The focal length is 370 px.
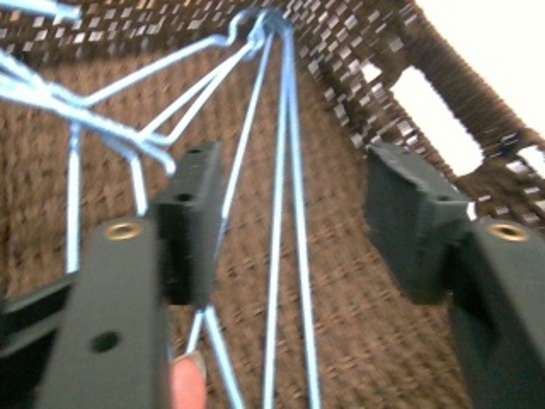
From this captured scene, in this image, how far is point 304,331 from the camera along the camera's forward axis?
217 mm

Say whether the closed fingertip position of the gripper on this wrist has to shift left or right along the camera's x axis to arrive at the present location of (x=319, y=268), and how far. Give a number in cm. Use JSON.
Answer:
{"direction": "right", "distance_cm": 2.6}

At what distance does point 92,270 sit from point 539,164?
0.20m

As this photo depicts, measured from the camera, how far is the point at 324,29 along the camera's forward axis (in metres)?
0.30

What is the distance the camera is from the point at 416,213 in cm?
8.4

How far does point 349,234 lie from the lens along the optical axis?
25.7 cm

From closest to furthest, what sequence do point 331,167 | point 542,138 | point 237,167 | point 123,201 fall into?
point 542,138 < point 123,201 < point 237,167 < point 331,167

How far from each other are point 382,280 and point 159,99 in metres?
0.21

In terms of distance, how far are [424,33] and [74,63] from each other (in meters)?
0.25

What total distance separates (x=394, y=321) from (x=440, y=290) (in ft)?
0.52

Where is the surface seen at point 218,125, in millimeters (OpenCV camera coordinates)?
(-40, -60, 278)

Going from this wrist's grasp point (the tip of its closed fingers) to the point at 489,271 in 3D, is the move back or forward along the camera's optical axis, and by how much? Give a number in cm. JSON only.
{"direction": "back", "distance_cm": 4.1}

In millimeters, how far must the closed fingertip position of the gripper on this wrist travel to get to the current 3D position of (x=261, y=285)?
129

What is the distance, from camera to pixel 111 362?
49mm

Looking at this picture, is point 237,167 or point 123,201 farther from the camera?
point 237,167

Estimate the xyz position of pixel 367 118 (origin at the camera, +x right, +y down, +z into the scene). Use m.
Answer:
(0.069, -0.063, 0.271)

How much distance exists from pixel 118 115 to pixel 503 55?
0.43 metres

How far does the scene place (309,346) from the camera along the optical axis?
0.21 meters

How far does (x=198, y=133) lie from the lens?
26.9 centimetres

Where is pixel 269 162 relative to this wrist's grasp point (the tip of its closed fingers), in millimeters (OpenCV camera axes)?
(-6, -26, 164)

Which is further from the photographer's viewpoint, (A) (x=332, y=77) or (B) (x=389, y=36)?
(A) (x=332, y=77)

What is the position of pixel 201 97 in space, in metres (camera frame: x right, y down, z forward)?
(-0.055, -0.083, 0.287)

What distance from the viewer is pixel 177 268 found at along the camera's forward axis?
0.09 meters

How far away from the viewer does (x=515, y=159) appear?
0.19m

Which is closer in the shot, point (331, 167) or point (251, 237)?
point (251, 237)

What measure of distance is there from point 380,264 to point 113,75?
0.24 metres

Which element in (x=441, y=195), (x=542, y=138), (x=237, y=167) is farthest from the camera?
(x=237, y=167)
